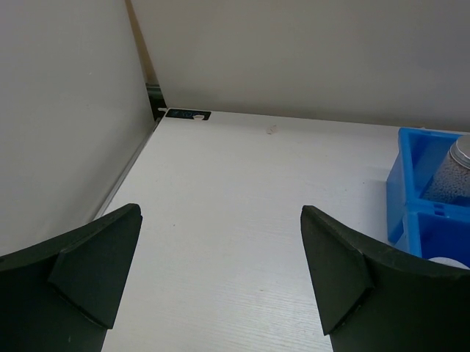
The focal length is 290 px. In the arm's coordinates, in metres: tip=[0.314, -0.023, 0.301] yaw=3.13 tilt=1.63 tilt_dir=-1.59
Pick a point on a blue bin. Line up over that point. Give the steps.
Blue bin: at (424, 227)
Spot straight below the gripper: (237, 348)
Gap right in the image ≈ 0.243 m
Gap up in the image ≈ 0.112 m
Image right, in the arm's axes = (cos(yaw), sin(yaw)) = (cos(3.13), sin(3.13)) = (-1.000, 0.012)
Image up, in the arm's axes = (-sin(yaw), cos(yaw)) = (-0.012, -1.000)
Move = gap right × image right + gap up × image up = 0.243 × (-1.000, 0.012) + 0.112 × (-0.012, -1.000) = (-0.244, -0.109) m
New position = tip + move = (0.314, -0.023) + (-0.244, -0.109) = (0.070, -0.132) m
Distance to move = √((-0.244)² + (-0.109)²) = 0.267 m
Already lined up (within 0.02 m)? 0.267 ≥ 0.02, so no
